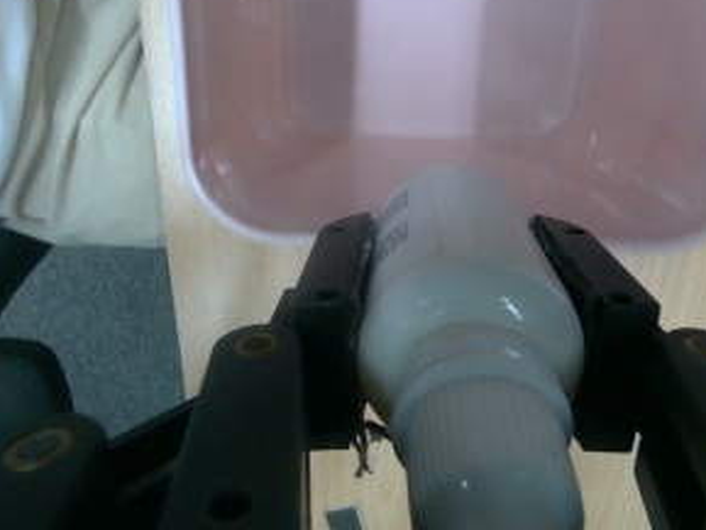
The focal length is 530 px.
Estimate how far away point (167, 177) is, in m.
0.264
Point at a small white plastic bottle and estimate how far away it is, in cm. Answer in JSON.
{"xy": [472, 352], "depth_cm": 6.8}
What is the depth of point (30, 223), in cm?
32.3
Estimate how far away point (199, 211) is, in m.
0.272
